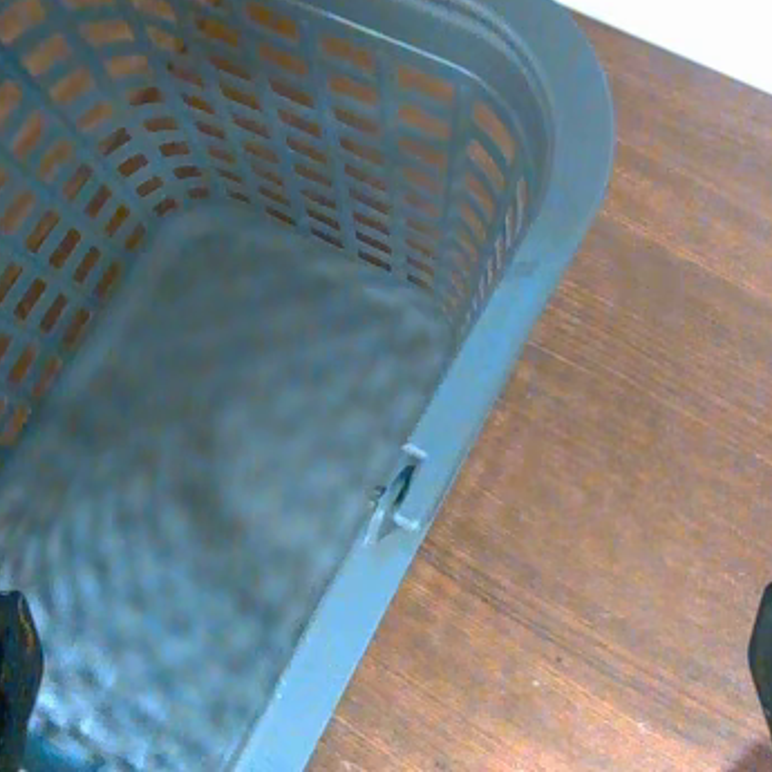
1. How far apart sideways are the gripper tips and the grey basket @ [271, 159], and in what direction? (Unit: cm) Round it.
8 centimetres to the left
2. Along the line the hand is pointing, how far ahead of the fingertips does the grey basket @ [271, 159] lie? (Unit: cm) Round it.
approximately 36 centimetres
